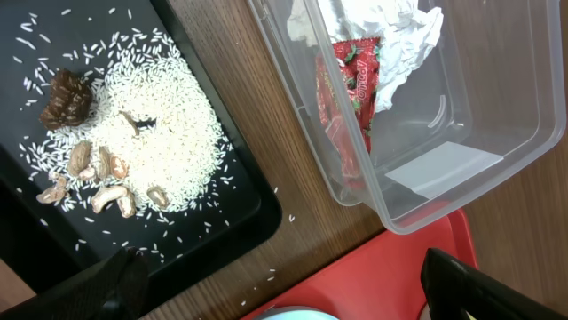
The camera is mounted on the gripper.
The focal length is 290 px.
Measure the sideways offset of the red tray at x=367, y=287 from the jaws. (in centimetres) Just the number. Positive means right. 10.0
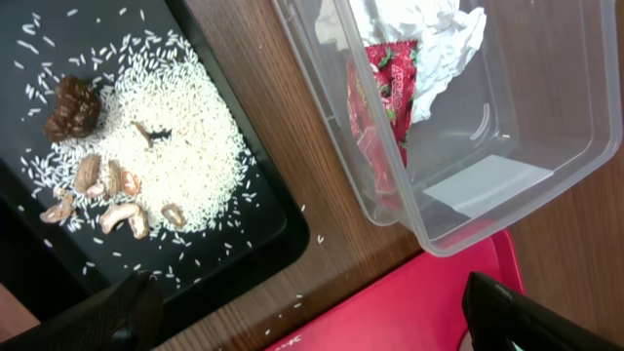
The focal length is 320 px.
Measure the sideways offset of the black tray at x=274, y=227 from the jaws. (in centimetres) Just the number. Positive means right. -3.4
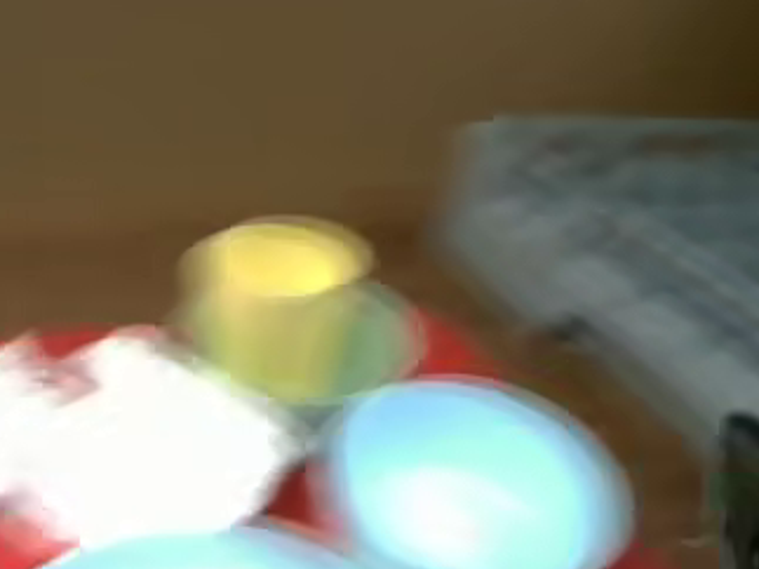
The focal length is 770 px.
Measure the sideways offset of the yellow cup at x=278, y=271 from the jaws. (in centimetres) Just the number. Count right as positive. -3.5
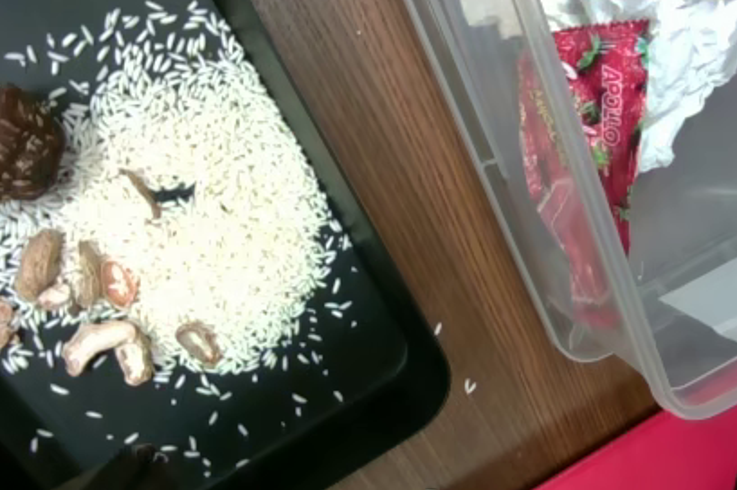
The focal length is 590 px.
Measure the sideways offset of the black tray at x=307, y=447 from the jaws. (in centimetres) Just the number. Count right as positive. -7.0
